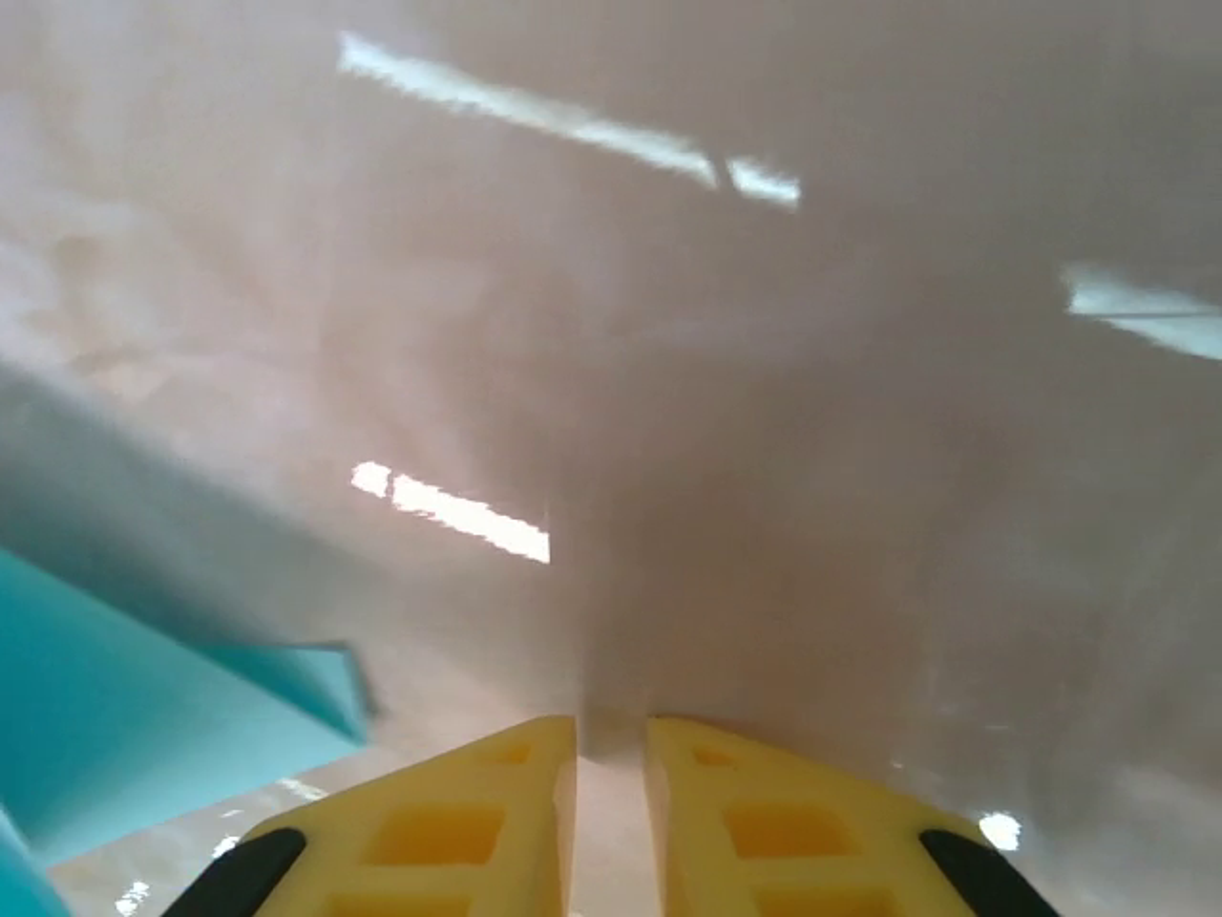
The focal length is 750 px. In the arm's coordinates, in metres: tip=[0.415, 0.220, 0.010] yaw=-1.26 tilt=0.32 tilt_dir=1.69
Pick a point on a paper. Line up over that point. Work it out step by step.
Paper: at (134, 726)
Where the gripper would land: (616, 750)
Error right in the picture ≈ -0.076 m
Error up in the picture ≈ -0.012 m (measured parallel to the ground, though from here the point appears above the landing spot)
Picture right, in the arm's axes = (cos(yaw), sin(yaw)) = (cos(-1.26), sin(-1.26)) = (0.306, -0.952)
Picture up, in the arm's axes = (-sin(yaw), cos(yaw)) = (0.952, 0.306)
Move = error right * picture right + error up * picture up = -0.076 * (0.306, -0.952) + (-0.012) * (0.952, 0.306) = (-0.035, 0.069) m
Goal = tip + move = (0.415, 0.220) + (-0.035, 0.069) = (0.380, 0.289) m
Length of the move = sqrt((-0.035)^2 + 0.069^2) = 0.077 m
Lined up to begin with (within 0.02 m)? 0.077 >= 0.02, so no
